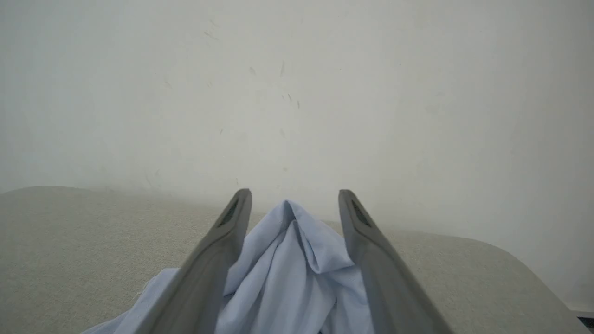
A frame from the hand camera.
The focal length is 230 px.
> What depth would a depth sensor at the camera report for the point at (70,270), in inches? No need to be exact.
11 inches
> Kindly provide the distance between the point at (83,105) and the point at (70,270). (Unit: inches) No need to be exact.
19 inches
> how far away is the point at (112,153) from the camera in this shot
(Unit: inches) No need to be exact.
24 inches
> Could you estimate how far the point at (83,105) is from the camera, in inches? No need to be exact.
23 inches
